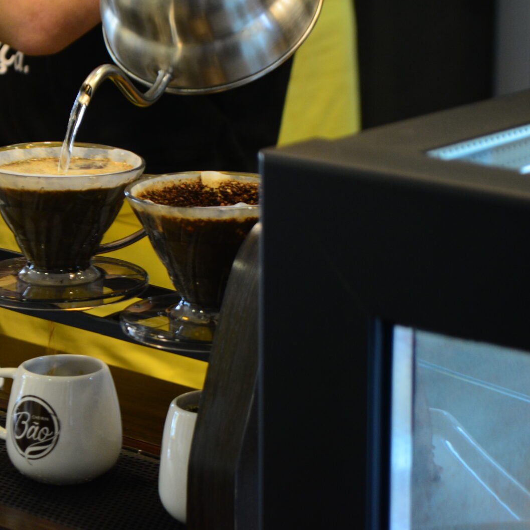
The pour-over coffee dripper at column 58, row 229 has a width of 12 cm.
